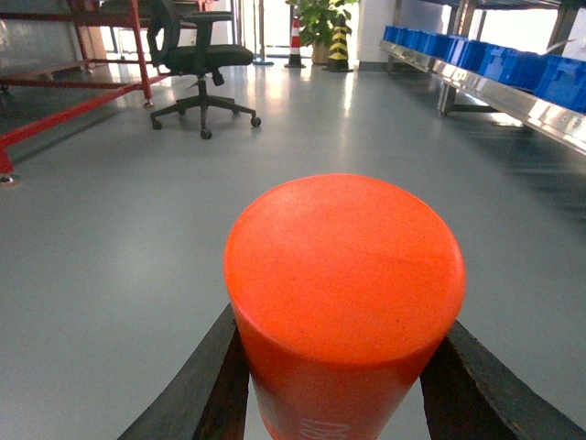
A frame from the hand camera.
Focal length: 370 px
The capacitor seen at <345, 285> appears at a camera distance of 0.064 meters.
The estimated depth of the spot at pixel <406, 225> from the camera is 0.071 meters.
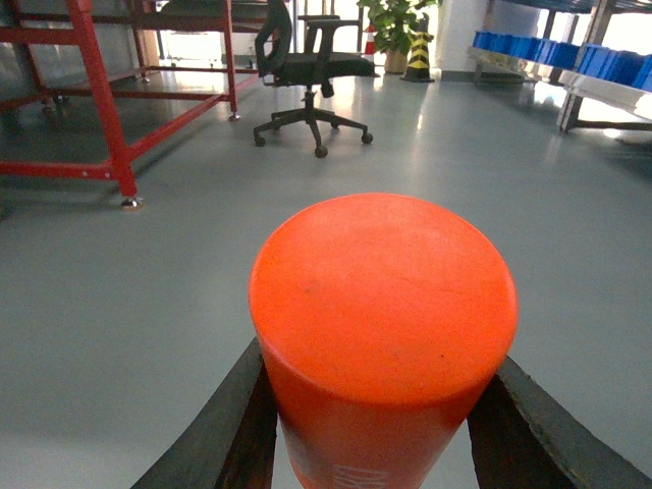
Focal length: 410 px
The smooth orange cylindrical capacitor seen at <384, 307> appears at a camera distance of 0.066 meters.
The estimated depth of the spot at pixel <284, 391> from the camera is 0.070 meters.
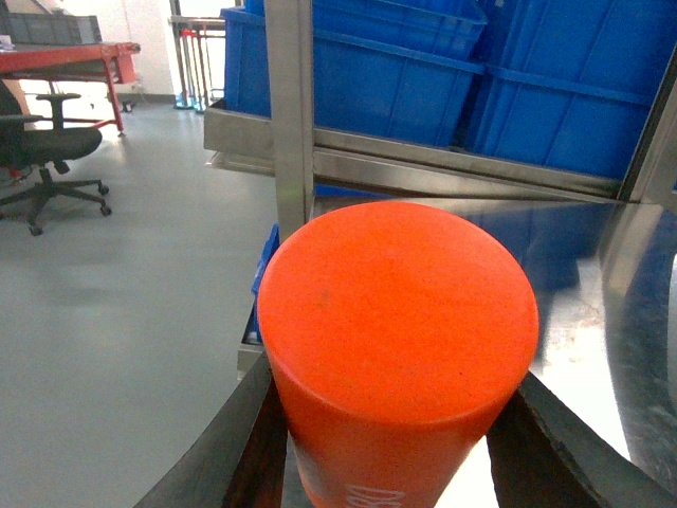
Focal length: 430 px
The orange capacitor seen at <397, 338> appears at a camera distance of 0.068 meters.
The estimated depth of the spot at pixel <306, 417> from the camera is 0.069 meters.
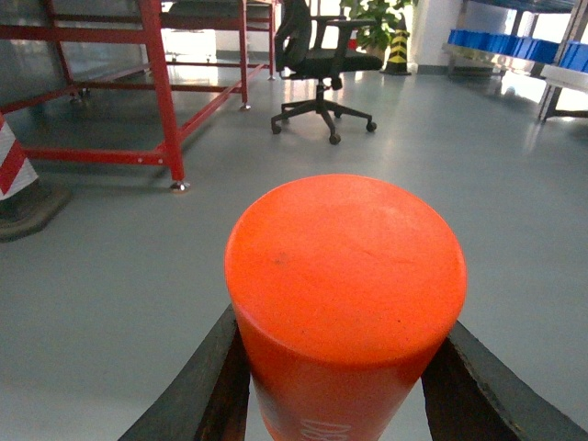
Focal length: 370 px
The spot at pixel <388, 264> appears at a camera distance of 0.068 meters.
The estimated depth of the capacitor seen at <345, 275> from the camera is 0.067 meters.
